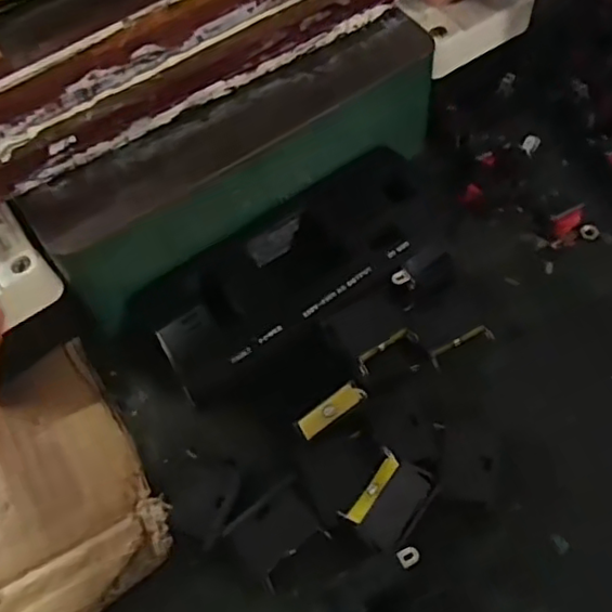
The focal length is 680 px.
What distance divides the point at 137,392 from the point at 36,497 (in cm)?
5.9

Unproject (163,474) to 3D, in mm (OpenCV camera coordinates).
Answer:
(-60, 71, 284)

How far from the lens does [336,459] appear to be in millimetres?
275

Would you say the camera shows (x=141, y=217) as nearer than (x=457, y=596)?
No

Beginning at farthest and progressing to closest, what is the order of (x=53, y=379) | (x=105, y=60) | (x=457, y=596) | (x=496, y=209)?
(x=496, y=209) → (x=53, y=379) → (x=105, y=60) → (x=457, y=596)

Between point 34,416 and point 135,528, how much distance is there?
0.237 feet

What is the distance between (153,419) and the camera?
0.978 ft

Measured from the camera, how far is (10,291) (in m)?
0.27

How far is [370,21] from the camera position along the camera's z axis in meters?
0.31

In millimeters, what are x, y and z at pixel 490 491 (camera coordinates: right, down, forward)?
(70, 70, 255)

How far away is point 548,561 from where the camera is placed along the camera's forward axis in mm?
254

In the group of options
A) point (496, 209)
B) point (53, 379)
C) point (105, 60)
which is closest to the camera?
point (105, 60)

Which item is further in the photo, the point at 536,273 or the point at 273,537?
the point at 536,273

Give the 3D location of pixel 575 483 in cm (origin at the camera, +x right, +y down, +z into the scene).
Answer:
(10.6, 7.0, 26.6)

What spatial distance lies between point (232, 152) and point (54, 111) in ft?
0.24

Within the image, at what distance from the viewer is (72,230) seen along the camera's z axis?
10.57 inches

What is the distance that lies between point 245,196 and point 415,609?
17.8 cm

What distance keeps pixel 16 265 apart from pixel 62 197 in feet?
0.11

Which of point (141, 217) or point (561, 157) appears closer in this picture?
point (141, 217)

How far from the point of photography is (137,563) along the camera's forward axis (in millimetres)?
262

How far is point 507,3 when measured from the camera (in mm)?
330

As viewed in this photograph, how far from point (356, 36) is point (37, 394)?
0.22 meters

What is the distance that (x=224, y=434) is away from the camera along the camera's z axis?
287 mm
